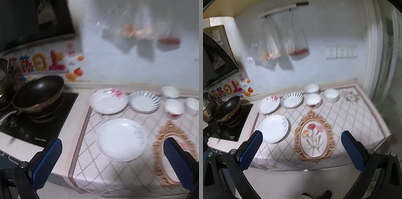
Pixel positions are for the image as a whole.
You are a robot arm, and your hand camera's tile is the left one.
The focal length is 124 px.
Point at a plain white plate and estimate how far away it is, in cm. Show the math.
Position in the image: (122, 139)
Endpoints: (96, 140), (146, 140)
Span in pixels = 146 − 96 = 50 px
Physical span ≈ 20.9 cm
Distance from the camera = focal length × physical span / span in pixels = 124 × 20.9 / 50 = 51.8 cm
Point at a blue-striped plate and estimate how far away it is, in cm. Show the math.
Position in the image: (144, 101)
Endpoints: (128, 102), (160, 102)
Span in pixels = 160 − 128 = 32 px
Physical span ≈ 17.7 cm
Distance from the camera = focal length × physical span / span in pixels = 124 × 17.7 / 32 = 68.6 cm
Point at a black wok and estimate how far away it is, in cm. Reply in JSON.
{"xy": [38, 94], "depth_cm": 64.2}
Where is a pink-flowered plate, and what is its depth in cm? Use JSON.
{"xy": [109, 100], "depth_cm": 69.5}
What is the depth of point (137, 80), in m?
0.731
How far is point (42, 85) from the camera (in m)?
0.657
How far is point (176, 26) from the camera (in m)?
0.457
